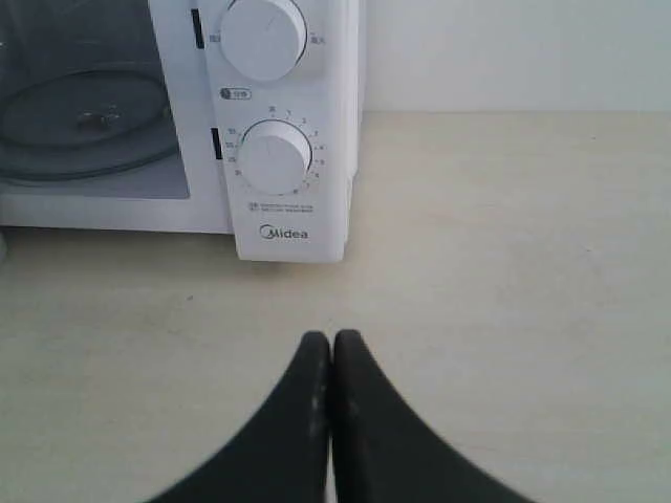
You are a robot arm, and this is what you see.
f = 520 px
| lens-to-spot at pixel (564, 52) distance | 24 inches. |
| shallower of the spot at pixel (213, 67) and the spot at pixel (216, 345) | The spot at pixel (213, 67). |
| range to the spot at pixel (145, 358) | 14 inches. |
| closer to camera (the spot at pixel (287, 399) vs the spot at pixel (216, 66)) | The spot at pixel (287, 399). |
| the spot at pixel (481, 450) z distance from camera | 11 inches. |
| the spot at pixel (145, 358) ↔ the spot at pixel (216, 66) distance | 8 inches. |
